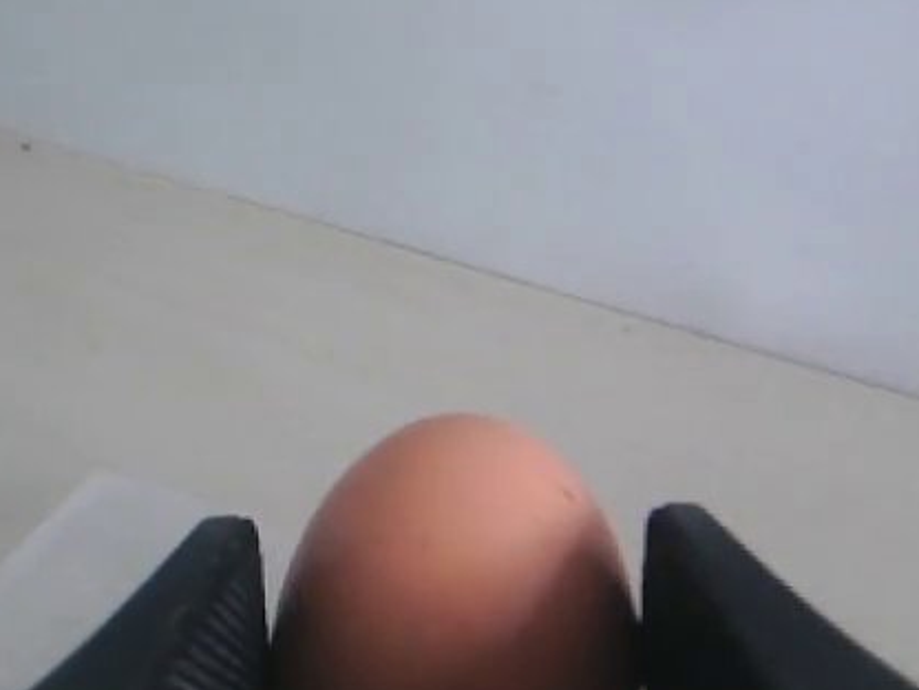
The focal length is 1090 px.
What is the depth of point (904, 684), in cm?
8.2
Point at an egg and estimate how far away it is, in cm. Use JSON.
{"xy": [456, 675], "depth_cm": 10.0}
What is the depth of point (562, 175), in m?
0.537
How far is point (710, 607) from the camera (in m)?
0.094
